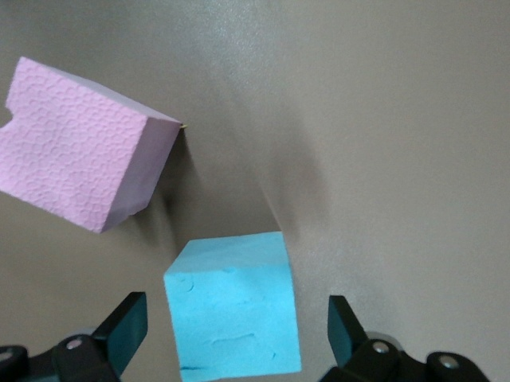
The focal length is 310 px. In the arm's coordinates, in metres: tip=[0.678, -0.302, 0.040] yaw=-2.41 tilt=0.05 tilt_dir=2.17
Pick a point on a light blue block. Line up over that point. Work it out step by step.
Light blue block: pixel (229, 284)
Spot straight below the gripper: (238, 311)
Error right in the picture ≈ -0.003 m
Error up in the picture ≈ 0.023 m
Picture right, in the arm's axes = (cos(yaw), sin(yaw)) = (cos(-2.41), sin(-2.41)) = (-0.744, -0.668)
Picture up, in the arm's axes = (-sin(yaw), cos(yaw)) = (0.668, -0.744)
Move = error right * picture right + error up * picture up = -0.003 * (-0.744, -0.668) + 0.023 * (0.668, -0.744) = (0.018, -0.015) m
Goal = tip + move = (0.678, -0.302) + (0.018, -0.015) = (0.696, -0.317) m
Distance to move = sqrt(0.018^2 + (-0.015)^2) = 0.023 m
Lined up before moving (within 0.02 m)? 0.023 >= 0.02, so no
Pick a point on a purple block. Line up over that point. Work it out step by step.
Purple block: pixel (84, 150)
Spot straight below the gripper: (238, 311)
Error right in the picture ≈ -0.065 m
Error up in the picture ≈ 0.086 m
Picture right, in the arm's axes = (cos(yaw), sin(yaw)) = (cos(-2.41), sin(-2.41)) = (-0.744, -0.668)
Picture up, in the arm's axes = (-sin(yaw), cos(yaw)) = (0.668, -0.744)
Move = error right * picture right + error up * picture up = -0.065 * (-0.744, -0.668) + 0.086 * (0.668, -0.744) = (0.106, -0.021) m
Goal = tip + move = (0.678, -0.302) + (0.106, -0.021) = (0.784, -0.323) m
Distance to move = sqrt(0.106^2 + (-0.021)^2) = 0.108 m
Lined up before moving (within 0.02 m)? 0.108 >= 0.02, so no
